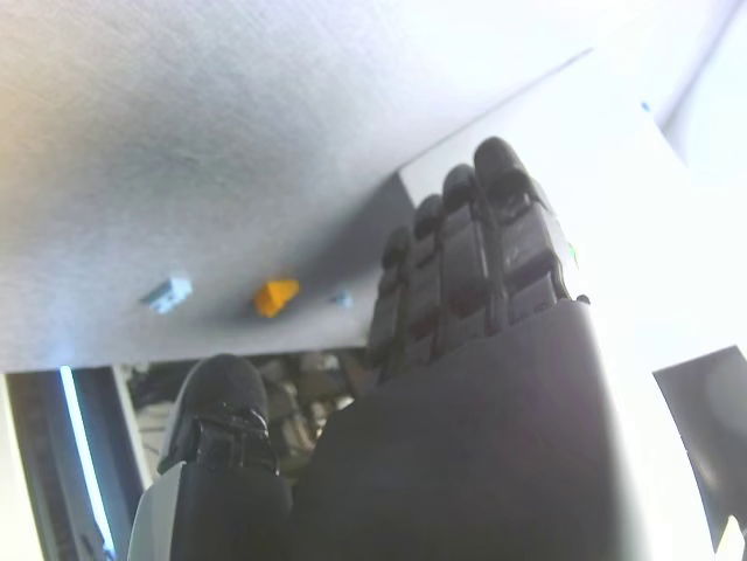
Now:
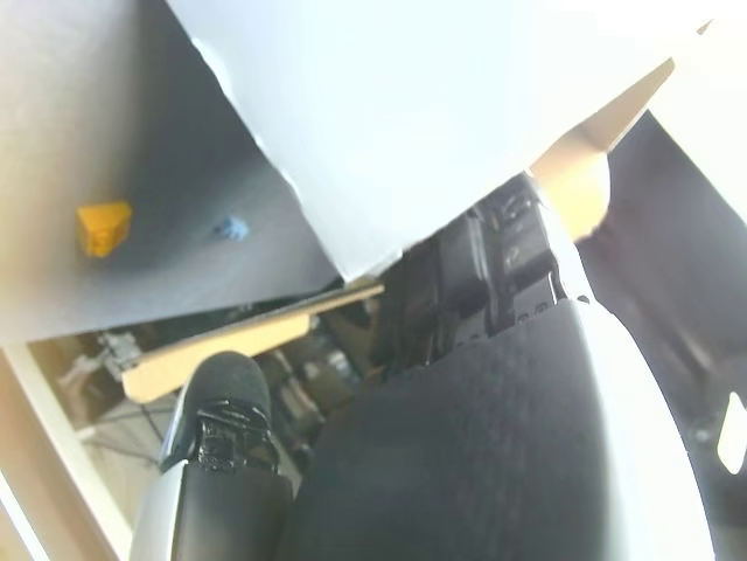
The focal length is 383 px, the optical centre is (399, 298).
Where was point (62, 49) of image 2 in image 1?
[327, 205]
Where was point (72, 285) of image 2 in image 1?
[224, 327]
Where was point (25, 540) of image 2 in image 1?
[99, 529]
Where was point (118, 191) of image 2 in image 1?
[297, 273]
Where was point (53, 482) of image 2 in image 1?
[126, 480]
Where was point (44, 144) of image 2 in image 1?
[281, 247]
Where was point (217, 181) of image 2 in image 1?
[353, 270]
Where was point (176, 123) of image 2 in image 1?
[355, 239]
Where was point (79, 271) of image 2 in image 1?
[236, 318]
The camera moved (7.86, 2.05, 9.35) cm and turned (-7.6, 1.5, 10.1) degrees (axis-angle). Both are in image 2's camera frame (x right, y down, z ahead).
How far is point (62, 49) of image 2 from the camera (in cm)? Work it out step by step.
In image 1: (327, 205)
Lens distortion: too large to triangulate
Depth by eye ≈ 16.6 cm
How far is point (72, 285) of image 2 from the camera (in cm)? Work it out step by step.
In image 1: (224, 327)
Lens distortion: small
Without the rotation = (224, 327) rotated by (7.6, -1.5, -10.1) degrees = (216, 308)
Parallax in x = 216 - 72 = 144 px
Pixels from centre = 216 - 399 = -183 px
Depth = (focal length * move right - pixels from centre * move ahead) / parallax = (383 * 7.86 - (-183) * 9.35) / 144 = (3010.38 - (-1711.05)) / 144 = 4721.43 / 144 = 32.8 cm
